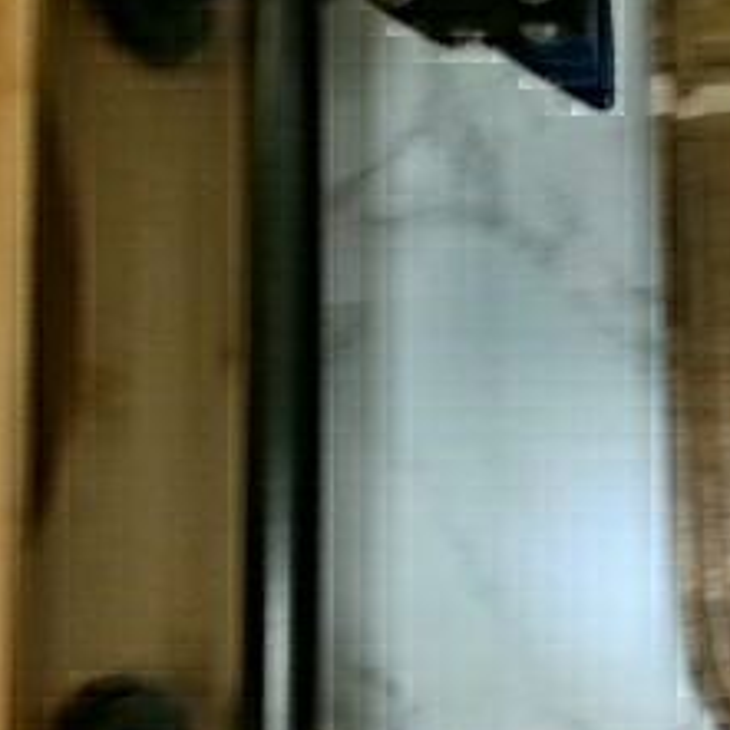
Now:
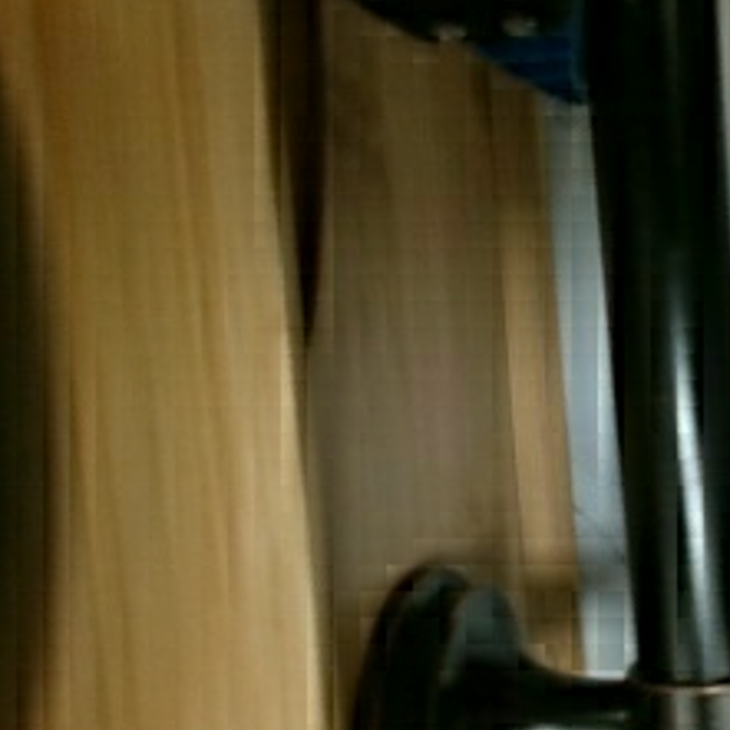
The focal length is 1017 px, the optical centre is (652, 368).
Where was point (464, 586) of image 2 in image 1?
[147, 693]
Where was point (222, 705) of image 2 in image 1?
out of view
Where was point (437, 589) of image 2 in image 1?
[121, 688]
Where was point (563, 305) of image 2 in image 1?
hidden
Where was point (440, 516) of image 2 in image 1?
[142, 644]
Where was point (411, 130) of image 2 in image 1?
[159, 392]
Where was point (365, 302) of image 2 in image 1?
[94, 501]
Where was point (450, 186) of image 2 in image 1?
[192, 426]
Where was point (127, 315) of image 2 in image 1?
out of view
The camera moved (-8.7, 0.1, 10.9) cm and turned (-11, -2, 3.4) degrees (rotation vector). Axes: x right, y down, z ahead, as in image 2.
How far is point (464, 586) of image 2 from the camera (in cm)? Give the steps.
In image 1: (147, 693)
Lens distortion: small
With the camera's turn undone = (147, 693) rotated by (11, 2, -3.4) degrees = (224, 511)
Parallax in x = 224 - 464 = -240 px
Pixels from centre = 224 - 652 = -428 px
Depth = (focal length · move right - pixels from centre · move ahead) / parallax = (1017 · (-8.7) - (-428) · 10.9) / (-240) = (-8847.9 - (-4665.2)) / (-240) = -4182.7 / (-240) = 17.4 cm
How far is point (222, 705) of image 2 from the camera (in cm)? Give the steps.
In image 1: out of view, so can't triangulate
Estimated depth ≈ 12.4 cm
